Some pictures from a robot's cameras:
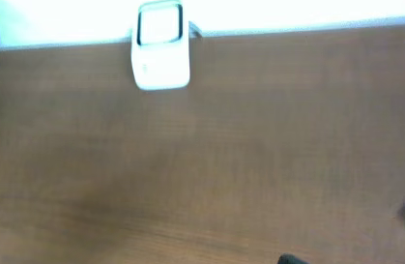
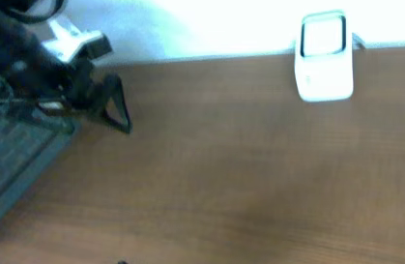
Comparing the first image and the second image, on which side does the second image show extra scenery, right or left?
Left
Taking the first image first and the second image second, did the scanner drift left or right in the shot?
Right
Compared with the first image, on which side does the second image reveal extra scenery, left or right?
Left
